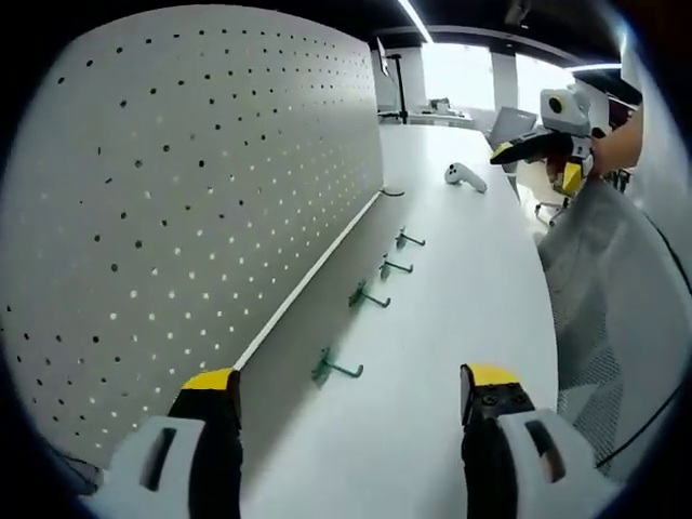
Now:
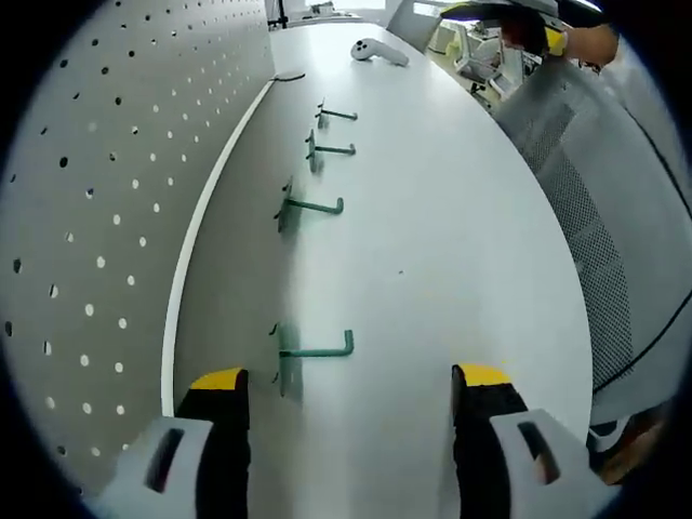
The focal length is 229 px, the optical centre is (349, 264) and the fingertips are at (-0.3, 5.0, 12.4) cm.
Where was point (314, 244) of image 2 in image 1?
[364, 320]
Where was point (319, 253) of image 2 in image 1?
[365, 325]
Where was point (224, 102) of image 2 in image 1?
[329, 201]
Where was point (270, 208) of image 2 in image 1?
[349, 292]
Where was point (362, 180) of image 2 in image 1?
[414, 290]
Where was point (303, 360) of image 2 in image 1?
[332, 369]
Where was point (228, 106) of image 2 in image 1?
[332, 208]
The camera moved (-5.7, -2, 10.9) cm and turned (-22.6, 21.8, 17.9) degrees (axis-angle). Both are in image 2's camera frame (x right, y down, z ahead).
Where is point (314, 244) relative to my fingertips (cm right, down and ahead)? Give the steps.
Same point in image 1: (364, 320)
Lens distortion: small
With the camera's turn undone = (364, 320) rotated by (22.6, -21.8, -17.9) degrees = (278, 236)
Shift in x = 278 − 314 = -36 px
Pixels from centre = 278 − 349 = -71 px
Depth = (focal length × move right − pixels from centre × move ahead) ÷ shift = (229 × (-5.7) − (-71) × 10.9) ÷ (-36) = (-1305.3 − (-773.9)) ÷ (-36) = -531.4 ÷ (-36) = 14.8 cm
Right of the camera = (x − centre x) × depth ÷ focal length = (314 − 349) × 14.8 ÷ 229 = -2.3 cm
Down from the camera = (y − centre y) × depth ÷ focal length = (244 − 264) × 14.8 ÷ 229 = -1.3 cm
Offset = (right, down, depth) − fingertips = (-2.3, -1.3, 14.8) − (-0.3, 5.0, 12.4) = (-2.0, -6.3, 2.4) cm
Is that point where the fingertips would close? no
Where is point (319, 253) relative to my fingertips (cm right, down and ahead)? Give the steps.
Same point in image 1: (365, 325)
Lens distortion: small
With the camera's turn undone = (365, 325) rotated by (22.6, -21.8, -17.9) degrees = (281, 240)
Shift in x = 281 − 319 = -38 px
Pixels from centre = 281 − 349 = -68 px
Depth = (focal length × move right − pixels from centre × move ahead) ÷ shift = (229 × (-5.7) − (-68) × 10.9) ÷ (-38) = (-1305.3 − (-741.2)) ÷ (-38) = -564.1 ÷ (-38) = 14.8 cm
Right of the camera = (x − centre x) × depth ÷ focal length = (319 − 349) × 14.8 ÷ 229 = -1.9 cm
Down from the camera = (y − centre y) × depth ÷ focal length = (253 − 264) × 14.8 ÷ 229 = -0.7 cm
Offset = (right, down, depth) − fingertips = (-1.9, -0.7, 14.8) − (-0.3, 5.0, 12.4) = (-1.6, -5.7, 2.4) cm
Is that point where the fingertips would close? no
